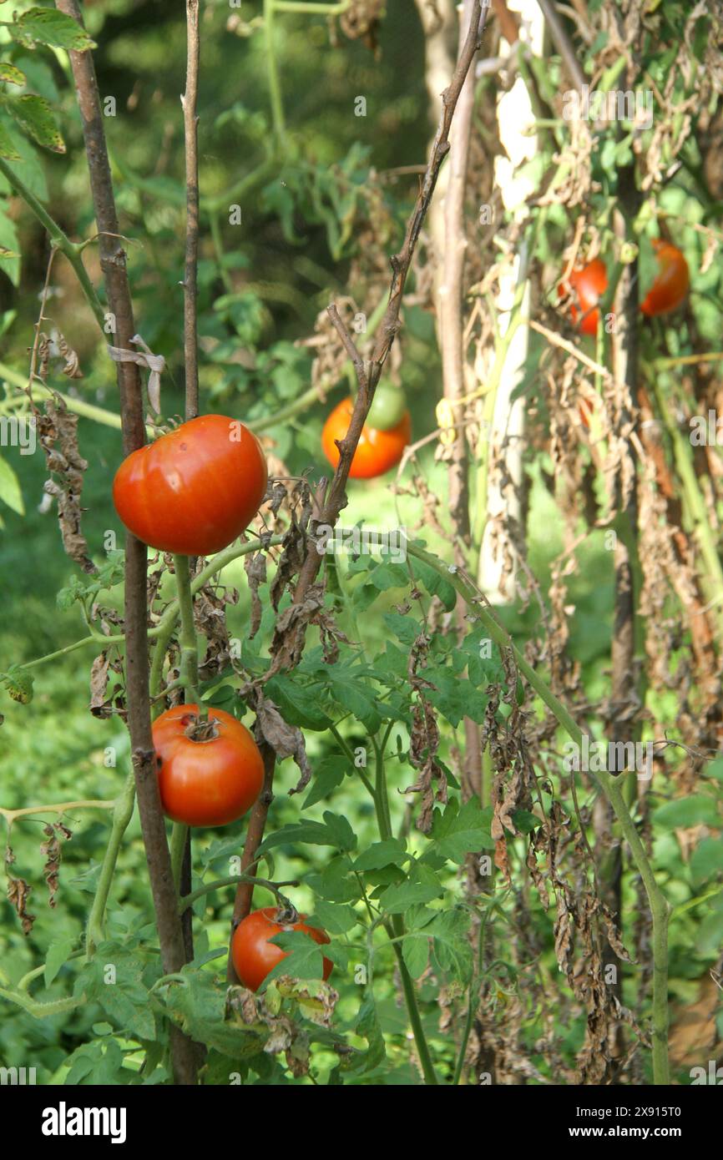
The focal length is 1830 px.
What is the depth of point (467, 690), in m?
1.104
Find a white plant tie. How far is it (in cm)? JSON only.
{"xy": [146, 362], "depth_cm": 97.9}
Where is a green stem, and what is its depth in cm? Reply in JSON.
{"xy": [612, 799], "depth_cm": 114.7}
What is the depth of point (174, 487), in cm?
97.5
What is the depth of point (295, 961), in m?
1.022
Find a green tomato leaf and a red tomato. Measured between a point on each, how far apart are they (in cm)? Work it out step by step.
Green tomato leaf: pixel (50, 30), depth ≈ 96.6 cm
Red tomato: pixel (193, 486), depth ≈ 97.7 cm
Gap across the image ≈ 25.1 cm
Depth gap = 97.7 − 96.6 = 1.1 cm
Distance = √(gap across the image² + depth gap²) = √(25.1² + 1.1²) = 25.1 cm
